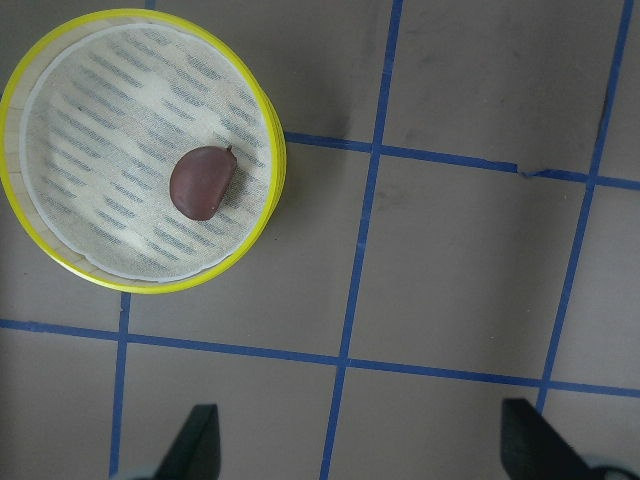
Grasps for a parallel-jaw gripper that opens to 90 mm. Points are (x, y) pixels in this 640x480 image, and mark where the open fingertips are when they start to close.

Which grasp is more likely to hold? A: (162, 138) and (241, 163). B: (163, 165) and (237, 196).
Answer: B

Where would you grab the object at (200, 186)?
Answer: [[163, 165], [236, 197]]

